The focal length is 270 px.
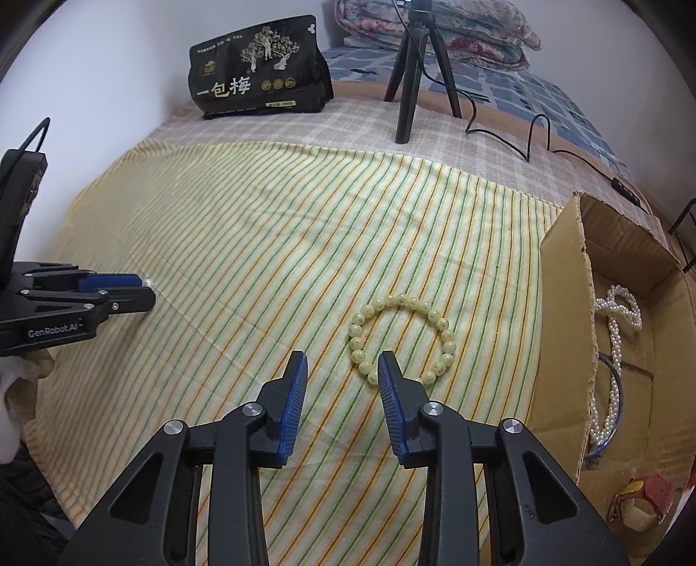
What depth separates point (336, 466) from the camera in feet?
0.38

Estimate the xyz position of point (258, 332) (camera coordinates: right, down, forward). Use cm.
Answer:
(-5.1, 2.6, 15.6)

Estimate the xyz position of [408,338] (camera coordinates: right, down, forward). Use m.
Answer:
(0.038, 0.028, 0.148)

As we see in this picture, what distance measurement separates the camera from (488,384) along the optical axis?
0.13 meters

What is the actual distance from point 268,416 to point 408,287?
11.9cm

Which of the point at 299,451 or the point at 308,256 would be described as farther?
the point at 308,256

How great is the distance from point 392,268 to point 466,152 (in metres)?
0.19

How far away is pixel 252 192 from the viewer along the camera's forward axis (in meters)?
0.22

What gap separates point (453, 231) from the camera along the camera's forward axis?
185mm

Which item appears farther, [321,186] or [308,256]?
[321,186]

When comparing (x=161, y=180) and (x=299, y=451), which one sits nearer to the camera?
(x=299, y=451)

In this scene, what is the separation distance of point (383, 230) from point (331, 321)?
0.259 feet

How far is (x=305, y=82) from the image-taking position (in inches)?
11.08

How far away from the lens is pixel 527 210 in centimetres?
19.6

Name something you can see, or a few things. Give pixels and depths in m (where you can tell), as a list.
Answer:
- black tripod (411, 74): 0.221 m
- cable (530, 139)
- pale yellow bead bracelet (403, 338)
- white pearl necklace (616, 348)
- black snack bag (259, 76): 0.282 m
- cardboard box (561, 314): 0.115 m

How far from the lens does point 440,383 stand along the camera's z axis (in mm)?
134

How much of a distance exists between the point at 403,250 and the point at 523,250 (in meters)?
0.10

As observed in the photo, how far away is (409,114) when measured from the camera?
0.825 ft
